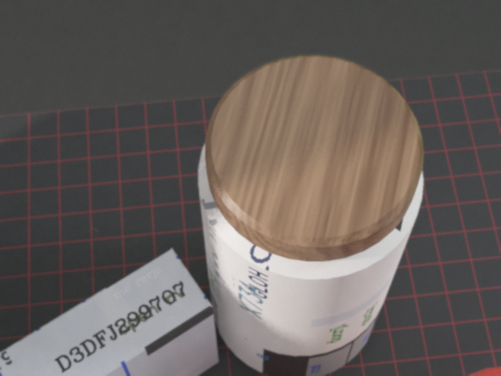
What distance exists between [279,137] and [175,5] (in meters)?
1.045

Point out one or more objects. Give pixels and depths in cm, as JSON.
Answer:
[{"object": "jar", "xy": [306, 210], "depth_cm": 26.5}]

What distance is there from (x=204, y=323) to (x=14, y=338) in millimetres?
104

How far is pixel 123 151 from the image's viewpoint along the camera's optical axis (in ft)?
1.429

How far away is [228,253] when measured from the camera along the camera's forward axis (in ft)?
0.944

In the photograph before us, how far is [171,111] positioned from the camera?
0.445 m

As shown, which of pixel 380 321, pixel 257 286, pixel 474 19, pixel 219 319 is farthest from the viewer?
pixel 474 19

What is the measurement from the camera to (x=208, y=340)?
1.167 ft

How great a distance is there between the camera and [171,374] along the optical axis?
14.23 inches

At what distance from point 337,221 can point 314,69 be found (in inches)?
2.05

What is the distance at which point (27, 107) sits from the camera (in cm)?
121.3

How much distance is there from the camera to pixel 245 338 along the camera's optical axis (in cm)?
35.3

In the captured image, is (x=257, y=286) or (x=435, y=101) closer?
(x=257, y=286)

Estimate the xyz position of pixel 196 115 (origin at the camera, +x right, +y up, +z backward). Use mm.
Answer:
(-26, 35, -444)

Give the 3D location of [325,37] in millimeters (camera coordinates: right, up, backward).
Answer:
(103, 207, -1263)

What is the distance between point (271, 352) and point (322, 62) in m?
0.121

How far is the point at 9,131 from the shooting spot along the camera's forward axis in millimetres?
440

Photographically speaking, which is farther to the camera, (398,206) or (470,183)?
(470,183)
